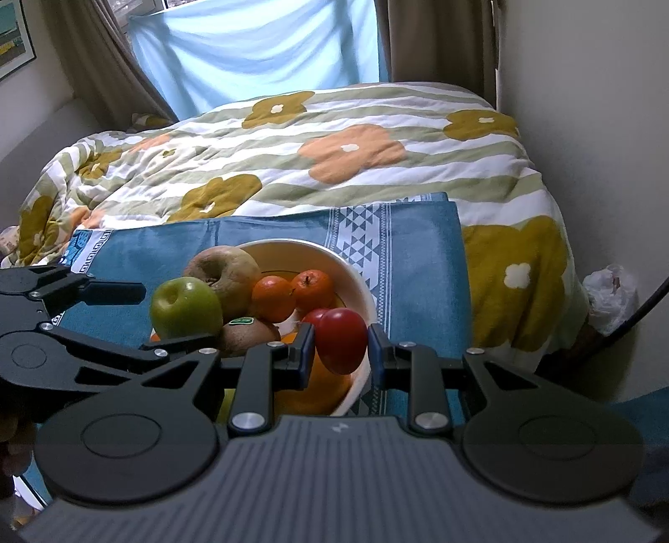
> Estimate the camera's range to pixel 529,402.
56 mm
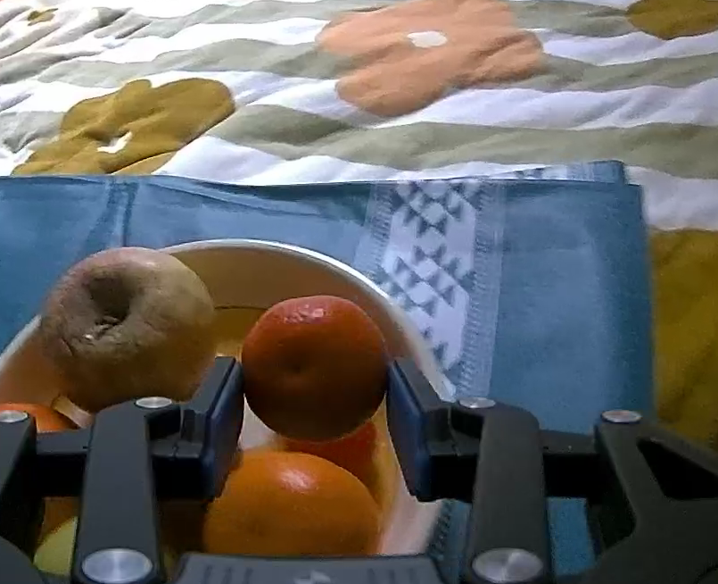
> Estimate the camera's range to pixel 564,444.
97 mm
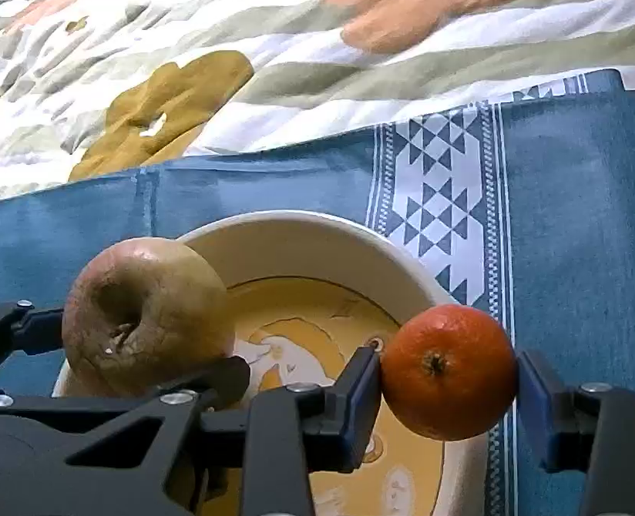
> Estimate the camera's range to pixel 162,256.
232 mm
